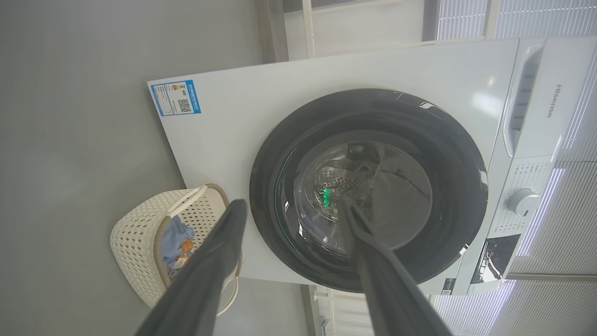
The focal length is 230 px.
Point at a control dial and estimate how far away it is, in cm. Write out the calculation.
Location: (522, 202)
Opposite edges: (512, 194), (535, 210)
Size in the image = √((535 − 512)² + (210 − 194)²) = 28 px
Actual size ≈ 5.7 cm
Distance = focal length × actual size ÷ size in the image = 230 × 5.7 ÷ 28 = 46.8 cm
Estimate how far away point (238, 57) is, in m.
0.920
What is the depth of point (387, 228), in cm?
56.0
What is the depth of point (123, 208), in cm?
45.9
